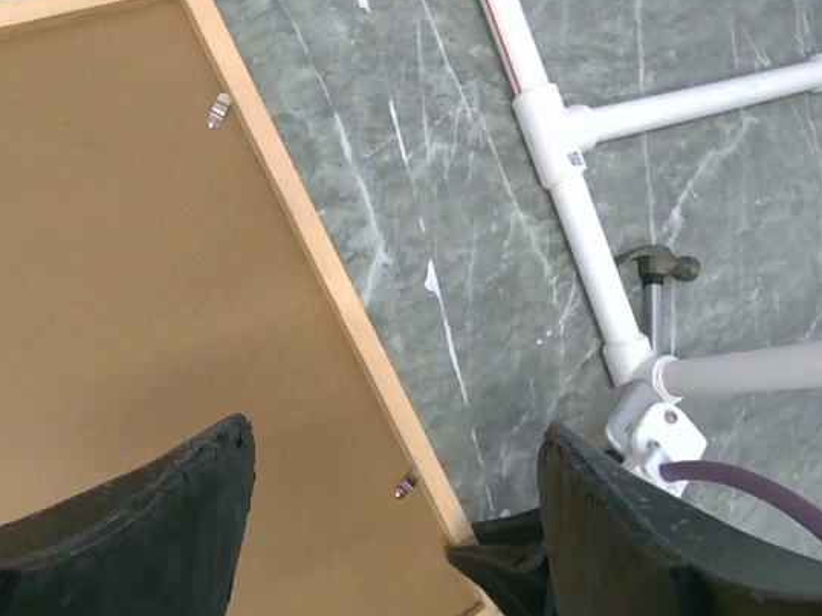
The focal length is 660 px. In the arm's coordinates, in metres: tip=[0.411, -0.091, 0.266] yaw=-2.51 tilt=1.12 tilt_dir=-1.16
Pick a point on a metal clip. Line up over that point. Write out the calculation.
Metal clip: pixel (220, 109)
Spot straight below the gripper: (231, 457)
Offset right in the image ≈ -0.022 m
Offset up in the image ≈ 0.204 m
Image right, in the arm's axes = (cos(yaw), sin(yaw)) = (cos(-2.51), sin(-2.51)) = (-0.807, -0.590)
Image up, in the arm's axes = (-sin(yaw), cos(yaw)) = (0.590, -0.807)
Move = offset right * image right + offset up * image up = -0.022 * (-0.807, -0.590) + 0.204 * (0.590, -0.807) = (0.138, -0.152) m
Goal = tip + move = (0.411, -0.091) + (0.138, -0.152) = (0.549, -0.243) m
Length of the move = sqrt(0.138^2 + (-0.152)^2) = 0.205 m
Already lined up (within 0.02 m)? 0.205 >= 0.02, so no
